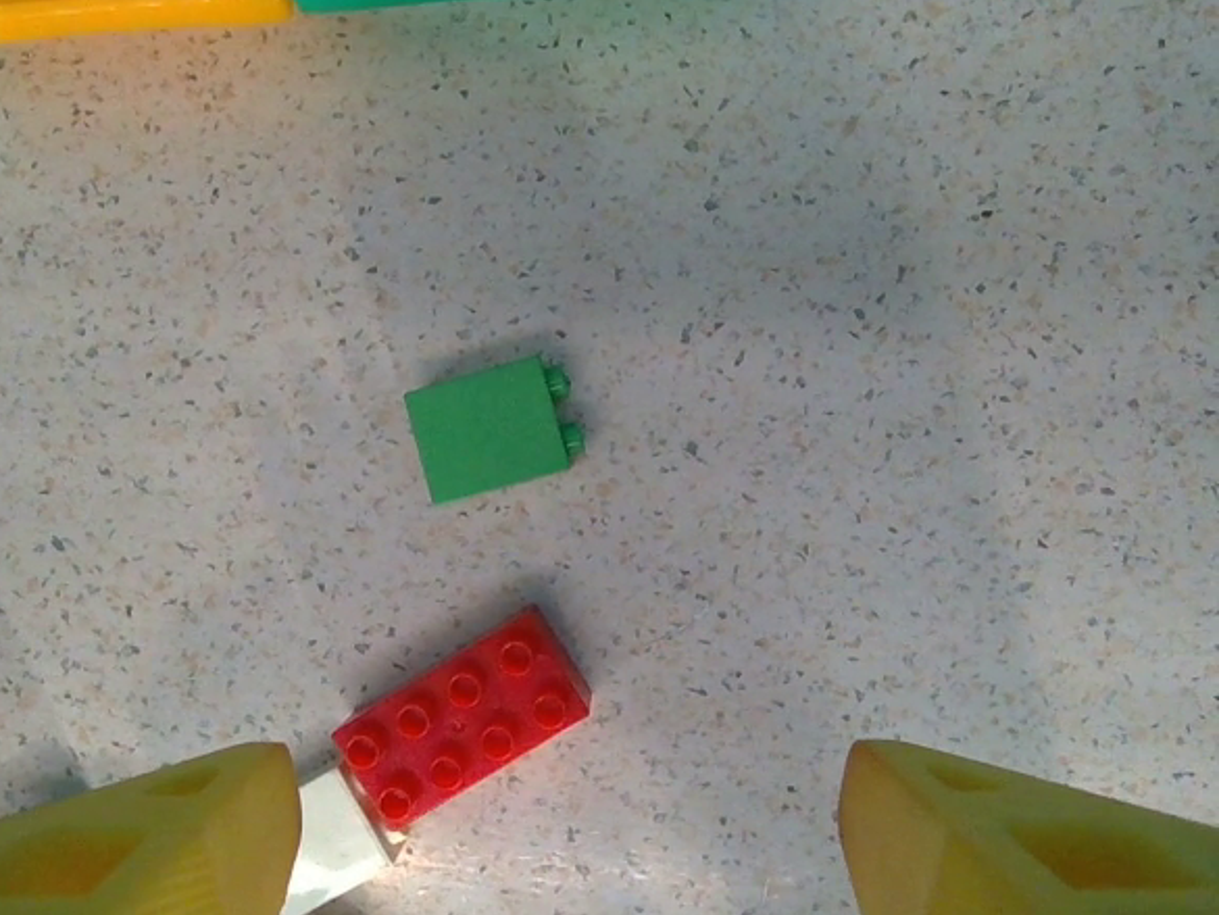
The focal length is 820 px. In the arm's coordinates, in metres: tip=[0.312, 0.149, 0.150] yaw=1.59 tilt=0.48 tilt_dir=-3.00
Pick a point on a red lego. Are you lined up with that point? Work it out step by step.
Red lego: at (507, 693)
Where the gripper would land: (595, 610)
Offset right in the image ≈ -0.023 m
Offset up in the image ≈ -0.020 m
Image right, in the arm's axes = (cos(yaw), sin(yaw)) = (cos(1.59), sin(1.59)) = (-0.019, 1.000)
Image up, in the arm's axes = (-sin(yaw), cos(yaw)) = (-1.000, -0.019)
Move = offset right * image right + offset up * image up = -0.023 * (-0.019, 1.000) + (-0.020) * (-1.000, -0.019) = (0.020, -0.023) m
Target = tip + move = (0.312, 0.149) + (0.020, -0.023) = (0.332, 0.126) m
Distance to move = sqrt(0.020^2 + (-0.023)^2) = 0.030 m
Lined up (within 0.02 m)? 0.030 >= 0.02, so no
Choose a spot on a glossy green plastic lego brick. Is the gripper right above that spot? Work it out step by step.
Glossy green plastic lego brick: at (490, 432)
Where the gripper would land: (595, 610)
Offset right in the image ≈ -0.027 m
Offset up in the image ≈ 0.050 m
Image right, in the arm's axes = (cos(yaw), sin(yaw)) = (cos(1.59), sin(1.59)) = (-0.019, 1.000)
Image up, in the arm's axes = (-sin(yaw), cos(yaw)) = (-1.000, -0.019)
Move = offset right * image right + offset up * image up = -0.027 * (-0.019, 1.000) + 0.050 * (-1.000, -0.019) = (-0.049, -0.028) m
Target = tip + move = (0.312, 0.149) + (-0.049, -0.028) = (0.263, 0.121) m
Distance to move = sqrt((-0.049)^2 + (-0.028)^2) = 0.056 m
Lined up (within 0.02 m)? 0.056 >= 0.02, so no
